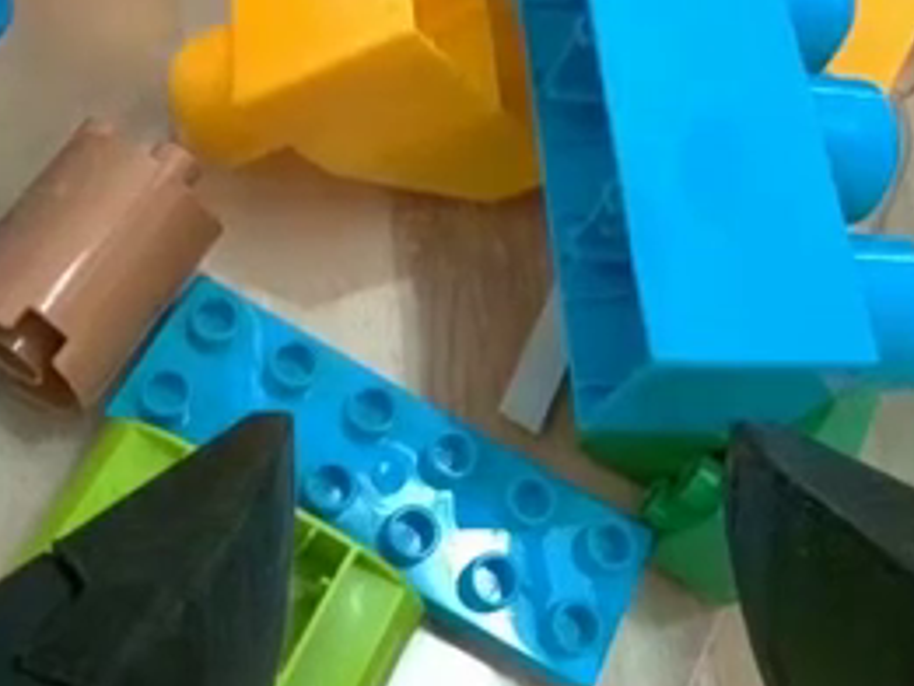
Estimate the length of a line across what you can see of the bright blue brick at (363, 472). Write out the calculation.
Actual size: about 9.5 cm
Opposite edges: (149, 349), (616, 618)
Size in the image = sqrt((616 - 149)^2 + (618 - 349)^2) = 539 px
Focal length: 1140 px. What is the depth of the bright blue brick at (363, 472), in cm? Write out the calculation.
Depth = focal length * actual size / size in the image = 1140 * 9.5 / 539 = 20.1 cm
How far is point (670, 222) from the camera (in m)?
0.174
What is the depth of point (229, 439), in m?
0.098
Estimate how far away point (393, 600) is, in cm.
18.4
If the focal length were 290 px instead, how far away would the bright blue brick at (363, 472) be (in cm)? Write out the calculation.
Depth = focal length * actual size / size in the image = 290 * 9.5 / 539 = 5.1 cm
